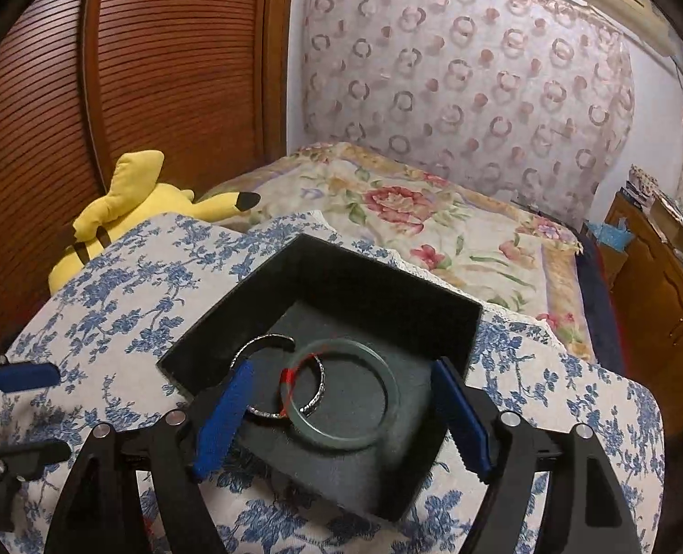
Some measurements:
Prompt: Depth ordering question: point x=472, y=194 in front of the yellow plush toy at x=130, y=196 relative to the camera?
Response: No.

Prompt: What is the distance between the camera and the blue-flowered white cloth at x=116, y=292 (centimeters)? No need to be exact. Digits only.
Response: 21

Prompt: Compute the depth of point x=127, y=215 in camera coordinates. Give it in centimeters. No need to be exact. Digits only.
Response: 45

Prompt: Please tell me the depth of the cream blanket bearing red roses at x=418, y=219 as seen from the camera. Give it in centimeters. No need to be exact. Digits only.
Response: 89

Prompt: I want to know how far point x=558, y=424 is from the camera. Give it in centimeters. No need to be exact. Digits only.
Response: 14

